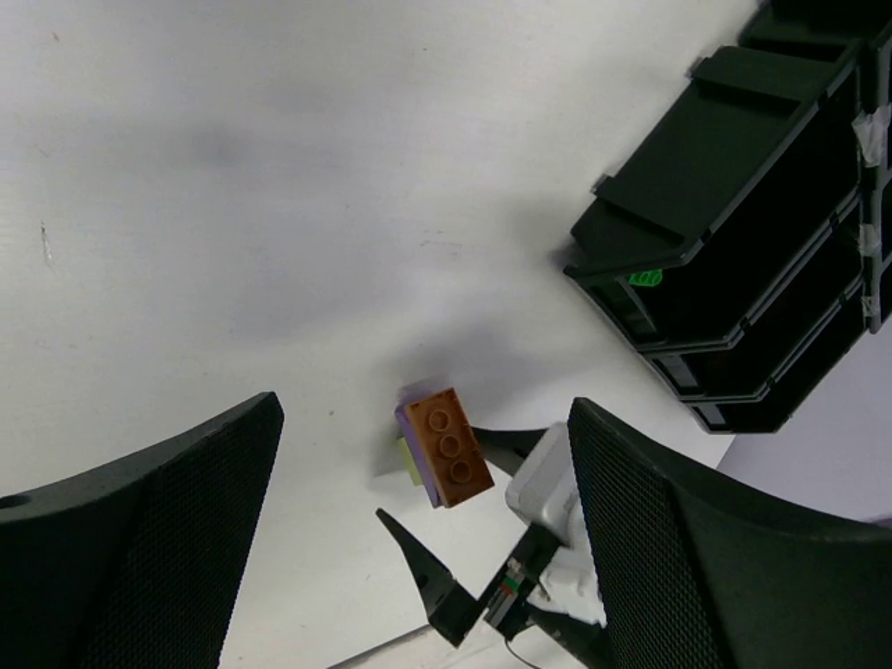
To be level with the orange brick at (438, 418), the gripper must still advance 0.08 meters.
